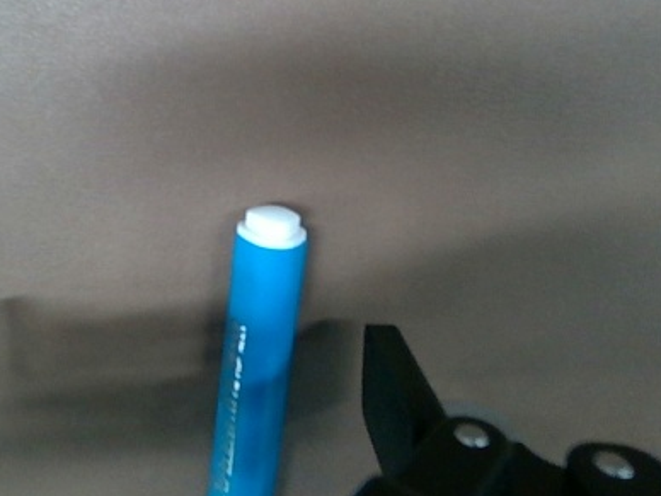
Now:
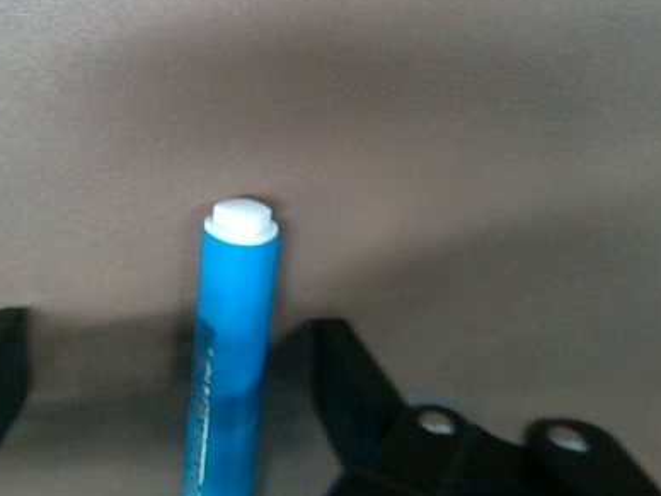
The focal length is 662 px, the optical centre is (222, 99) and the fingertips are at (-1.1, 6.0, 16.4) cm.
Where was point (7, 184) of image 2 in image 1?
[51, 188]
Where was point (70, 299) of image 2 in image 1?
[108, 295]
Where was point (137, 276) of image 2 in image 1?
[172, 276]
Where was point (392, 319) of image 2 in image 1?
[414, 320]
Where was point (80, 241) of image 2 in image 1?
[119, 242]
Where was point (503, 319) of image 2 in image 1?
[520, 322]
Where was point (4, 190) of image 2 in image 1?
[48, 192]
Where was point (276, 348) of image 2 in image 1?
[302, 346]
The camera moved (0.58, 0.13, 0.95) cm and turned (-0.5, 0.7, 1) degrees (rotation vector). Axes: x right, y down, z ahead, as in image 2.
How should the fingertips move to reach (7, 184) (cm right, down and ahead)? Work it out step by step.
In image 1: (51, 188)
Lens distortion: small
Without the rotation = (51, 188) rotated by (0.5, -0.7, -1) degrees = (44, 185)
Shift in x = 44 - 7 = 37 px
Pixels from centre = 44 - 222 = -178 px
Depth = (focal length * move right - pixels from centre * move ahead) / shift = (662 * 0.58 - (-178) * 0.95) / 37 = (383.96 - (-169.1)) / 37 = 553.06 / 37 = 14.9 cm
Right of the camera = (x - centre x) * depth / focal length = (7 - 222) * 14.9 / 662 = -4.8 cm
Down from the camera = (y - centre y) * depth / focal length = (184 - 99) * 14.9 / 662 = 1.9 cm
From the fingertips = (right, down, depth) - fingertips = (-4.8, 1.9, 14.9) - (-1.1, 6.0, 16.4) = (-3.7, -4.1, -1.5) cm
If I closed now, would that point be between the fingertips? no
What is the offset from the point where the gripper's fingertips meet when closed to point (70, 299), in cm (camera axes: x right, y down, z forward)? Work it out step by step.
In image 1: (108, 295)
Lens distortion: small
Without the rotation = (108, 295) rotated by (0.5, -0.7, -1) degrees = (103, 291)
Shift in x = 103 - 70 = 33 px
Pixels from centre = 103 - 222 = -119 px
Depth = (focal length * move right - pixels from centre * move ahead) / shift = (662 * 0.58 - (-119) * 0.95) / 33 = (383.96 - (-113.05)) / 33 = 497.01 / 33 = 15.1 cm
Right of the camera = (x - centre x) * depth / focal length = (70 - 222) * 15.1 / 662 = -3.5 cm
Down from the camera = (y - centre y) * depth / focal length = (299 - 99) * 15.1 / 662 = 4.6 cm
From the fingertips = (right, down, depth) - fingertips = (-3.5, 4.6, 15.1) - (-1.1, 6.0, 16.4) = (-2.4, -1.4, -1.3) cm
If I closed now, would that point be between the fingertips? maybe
